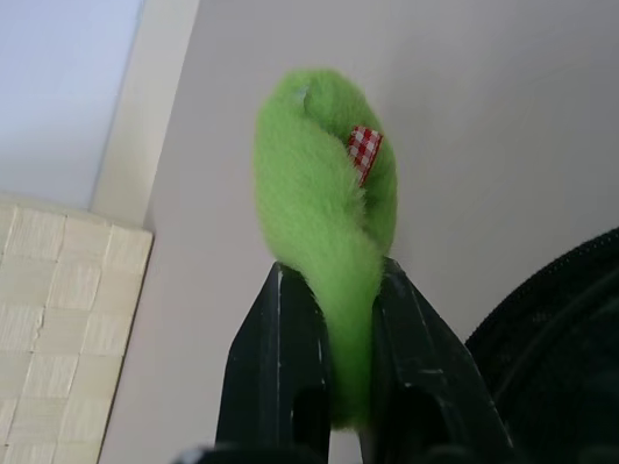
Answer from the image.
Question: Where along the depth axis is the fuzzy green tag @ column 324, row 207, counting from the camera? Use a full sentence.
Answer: The depth of the fuzzy green tag @ column 324, row 207 is 7.2 cm.

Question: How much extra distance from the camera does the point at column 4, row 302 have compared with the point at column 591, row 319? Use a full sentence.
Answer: From the viewpoint, the point at column 4, row 302 is farther than the point at column 591, row 319 by approximately 17.8 cm.

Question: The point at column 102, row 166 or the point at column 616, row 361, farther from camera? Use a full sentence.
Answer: Out of the point at column 102, row 166 and the point at column 616, row 361, the one further from the camera is the point at column 102, row 166.

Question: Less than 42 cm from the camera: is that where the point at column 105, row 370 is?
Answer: yep

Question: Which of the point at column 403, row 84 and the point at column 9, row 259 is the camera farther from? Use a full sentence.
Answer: Comparing the point at column 9, row 259 and the point at column 403, row 84, the more distant object is the point at column 9, row 259.

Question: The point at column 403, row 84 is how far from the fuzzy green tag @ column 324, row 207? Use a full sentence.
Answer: Measured point to point, the fuzzy green tag @ column 324, row 207 and the point at column 403, row 84 are 13.1 cm apart.

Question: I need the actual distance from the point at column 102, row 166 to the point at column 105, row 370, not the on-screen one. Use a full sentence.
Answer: Between the point at column 102, row 166 and the point at column 105, row 370, the distance is 27.2 cm.

